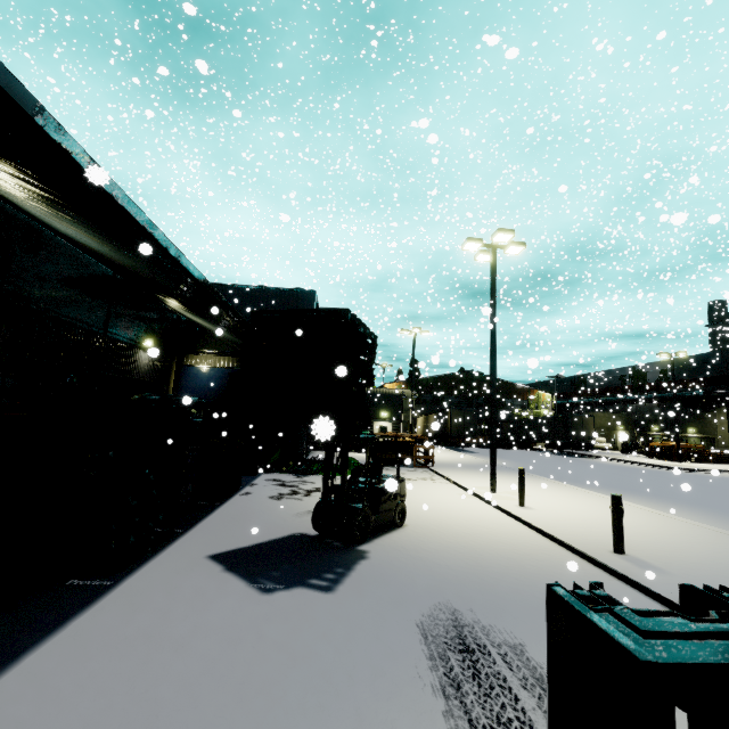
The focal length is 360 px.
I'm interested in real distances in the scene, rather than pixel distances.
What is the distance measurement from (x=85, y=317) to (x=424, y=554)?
547 inches

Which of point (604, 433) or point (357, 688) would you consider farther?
point (604, 433)

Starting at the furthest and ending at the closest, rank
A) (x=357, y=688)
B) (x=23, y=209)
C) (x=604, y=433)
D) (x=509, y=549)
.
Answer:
(x=604, y=433) > (x=23, y=209) > (x=509, y=549) > (x=357, y=688)

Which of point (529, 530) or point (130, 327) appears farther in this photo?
point (130, 327)

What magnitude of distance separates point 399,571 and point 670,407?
48.7 metres

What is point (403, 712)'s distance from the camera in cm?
333

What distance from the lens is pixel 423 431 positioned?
152 ft

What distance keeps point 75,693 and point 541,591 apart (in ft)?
20.2

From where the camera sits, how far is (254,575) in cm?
598

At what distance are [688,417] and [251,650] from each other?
50.3 meters

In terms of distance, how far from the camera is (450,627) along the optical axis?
4766 millimetres

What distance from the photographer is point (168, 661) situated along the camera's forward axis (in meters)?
3.83

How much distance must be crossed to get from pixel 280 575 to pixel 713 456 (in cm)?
4432

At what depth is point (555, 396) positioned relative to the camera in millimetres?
51500

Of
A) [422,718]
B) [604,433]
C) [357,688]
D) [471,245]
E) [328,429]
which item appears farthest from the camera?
[604,433]

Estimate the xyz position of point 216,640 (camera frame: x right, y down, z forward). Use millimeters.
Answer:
(-1710, 3203, 4227)

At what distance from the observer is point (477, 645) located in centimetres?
439

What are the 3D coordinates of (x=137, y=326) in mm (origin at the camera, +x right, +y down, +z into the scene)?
(-10326, -1734, 16562)

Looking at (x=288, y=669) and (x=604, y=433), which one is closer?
(x=288, y=669)

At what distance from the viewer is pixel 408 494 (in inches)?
517

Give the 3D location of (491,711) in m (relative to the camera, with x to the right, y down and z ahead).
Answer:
(1.18, 3.23, 3.39)

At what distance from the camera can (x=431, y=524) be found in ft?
31.2

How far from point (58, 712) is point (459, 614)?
14.6ft
